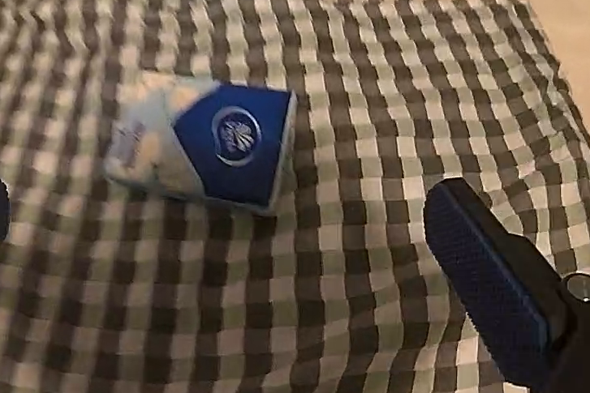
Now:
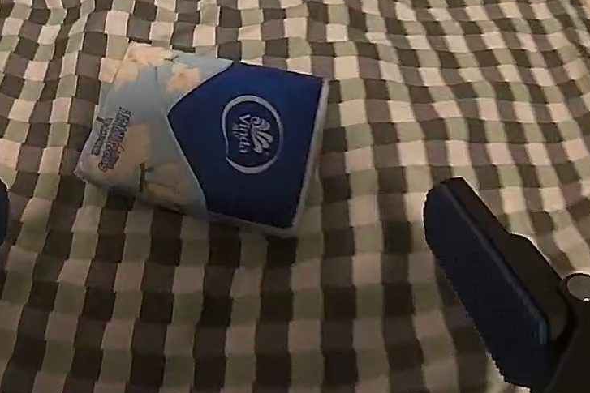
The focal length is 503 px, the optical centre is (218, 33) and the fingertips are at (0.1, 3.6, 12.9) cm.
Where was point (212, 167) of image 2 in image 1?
[208, 163]
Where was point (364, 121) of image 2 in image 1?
[329, 124]
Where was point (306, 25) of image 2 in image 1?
[282, 51]
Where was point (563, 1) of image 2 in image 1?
[511, 15]
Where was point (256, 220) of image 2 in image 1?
[242, 202]
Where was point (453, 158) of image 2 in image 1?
[401, 150]
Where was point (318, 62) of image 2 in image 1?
[292, 80]
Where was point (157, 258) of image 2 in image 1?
[169, 236]
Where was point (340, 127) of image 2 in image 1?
[309, 129]
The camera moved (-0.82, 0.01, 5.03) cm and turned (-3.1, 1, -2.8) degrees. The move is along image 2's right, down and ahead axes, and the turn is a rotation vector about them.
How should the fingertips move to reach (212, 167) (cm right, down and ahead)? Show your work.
Same point in image 1: (208, 163)
Lens distortion: small
Without the rotation = (208, 163) rotated by (3.1, -1, 2.8) degrees = (194, 134)
Parallax in y = 134 − 167 = -33 px
Pixels from centre = 134 − 33 = 101 px
Depth = (focal length × move down − pixels from centre × move ahead) ÷ parallax = (503 × 0.01 − 101 × 5.03) ÷ (-33) = (5.03 − 508.03) ÷ (-33) = -503 ÷ (-33) = 15.2 cm
Right of the camera ≈ -0.2 cm
Down from the camera ≈ 4.2 cm
From the fingertips = (right, down, depth) − fingertips = (-0.2, 4.2, 15.2) − (0.1, 3.6, 12.9) = (-0.3, 0.6, 2.3) cm
Between the fingers? no
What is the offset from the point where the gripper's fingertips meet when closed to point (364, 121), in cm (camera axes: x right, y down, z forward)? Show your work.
Same point in image 1: (329, 124)
Lens distortion: small
Without the rotation = (329, 124) rotated by (3.1, -1, 2.8) degrees = (315, 101)
Parallax in x = 315 − 364 = -49 px
Pixels from centre = 315 − 218 = 97 px
Depth = (focal length × move right − pixels from centre × move ahead) ÷ parallax = (503 × (-0.82) − 97 × 5.03) ÷ (-49) = (-412.46 − 487.91) ÷ (-49) = -900.37 ÷ (-49) = 18.4 cm
Right of the camera ≈ 5.6 cm
Down from the camera ≈ 3.4 cm
From the fingertips = (right, down, depth) − fingertips = (5.6, 3.4, 18.4) − (0.1, 3.6, 12.9) = (5.5, -0.2, 5.5) cm
Between the fingers? no
